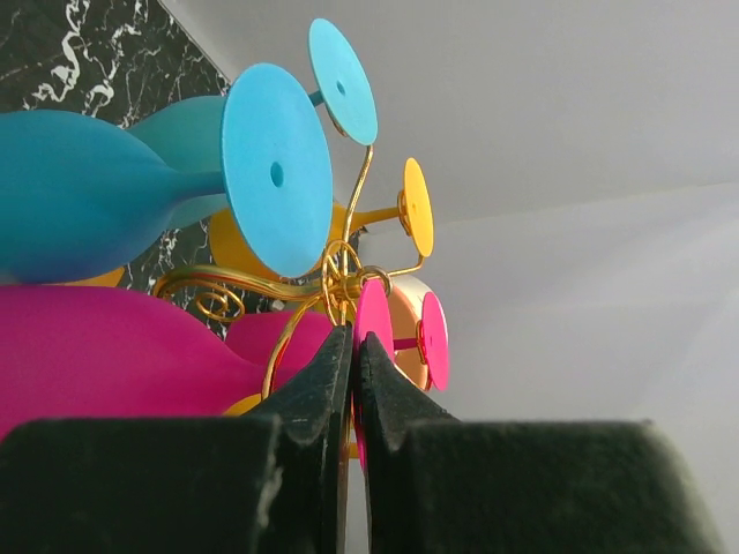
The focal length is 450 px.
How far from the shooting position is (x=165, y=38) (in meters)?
0.587

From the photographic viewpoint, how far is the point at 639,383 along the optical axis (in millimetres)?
774

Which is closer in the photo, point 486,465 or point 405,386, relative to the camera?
point 486,465

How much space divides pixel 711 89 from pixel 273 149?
833 mm

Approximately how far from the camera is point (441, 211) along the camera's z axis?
1058mm

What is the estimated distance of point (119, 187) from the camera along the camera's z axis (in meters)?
0.183

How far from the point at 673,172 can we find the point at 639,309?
285 millimetres

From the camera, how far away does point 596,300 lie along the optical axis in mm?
867

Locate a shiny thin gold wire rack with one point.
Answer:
(343, 275)

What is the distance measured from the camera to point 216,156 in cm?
28.3

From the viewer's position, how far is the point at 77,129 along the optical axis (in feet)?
0.626

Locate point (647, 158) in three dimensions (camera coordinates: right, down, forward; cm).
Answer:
(54.1, -22.9, 84.5)

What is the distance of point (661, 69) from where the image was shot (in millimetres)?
676

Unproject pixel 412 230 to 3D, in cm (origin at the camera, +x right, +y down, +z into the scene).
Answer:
(3.7, -3.5, 32.1)

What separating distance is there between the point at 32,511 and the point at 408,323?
60.5 centimetres

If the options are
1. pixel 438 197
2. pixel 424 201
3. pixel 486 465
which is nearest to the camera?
pixel 486 465

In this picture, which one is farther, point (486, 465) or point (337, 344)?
point (337, 344)

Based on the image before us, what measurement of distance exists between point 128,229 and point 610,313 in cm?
87.1
